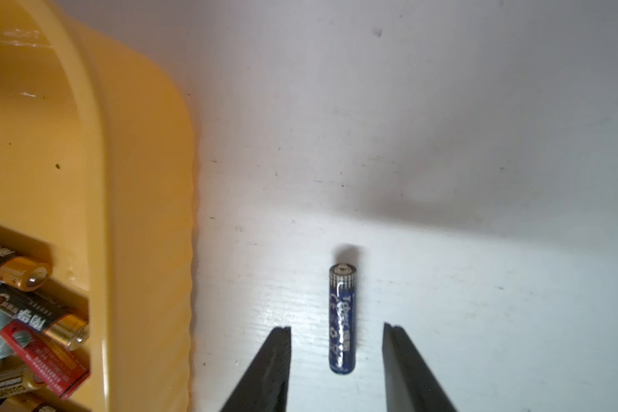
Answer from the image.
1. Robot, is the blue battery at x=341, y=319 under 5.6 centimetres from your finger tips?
Yes.
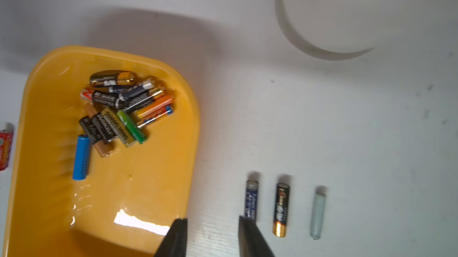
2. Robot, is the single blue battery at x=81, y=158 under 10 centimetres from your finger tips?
No.
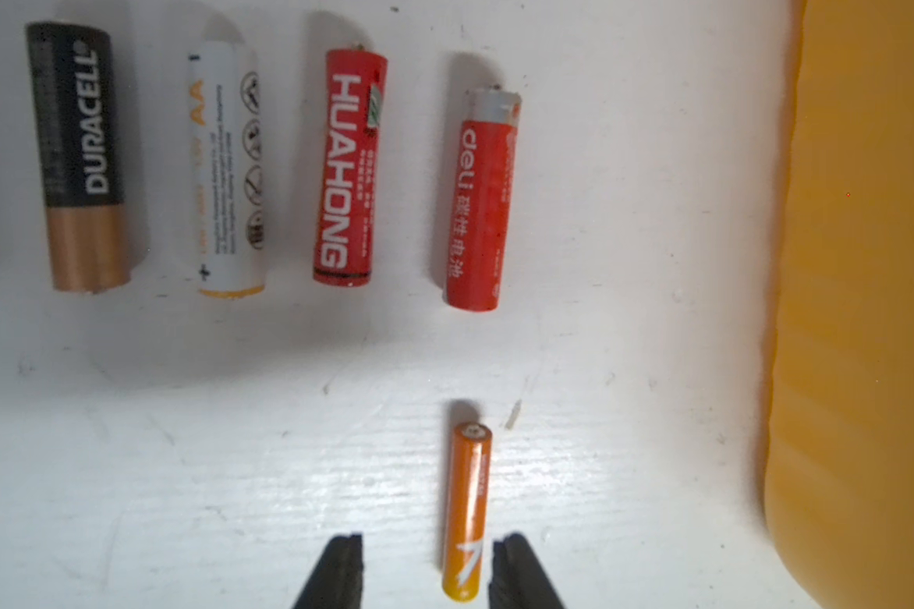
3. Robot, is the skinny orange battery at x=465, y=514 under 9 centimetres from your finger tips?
Yes.
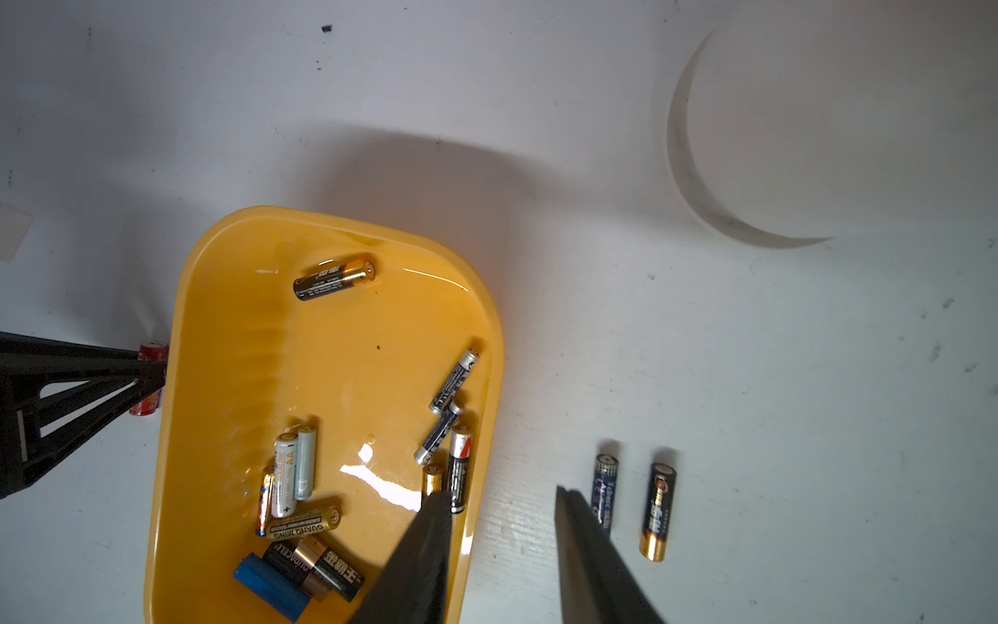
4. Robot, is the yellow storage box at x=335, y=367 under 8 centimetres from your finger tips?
No.
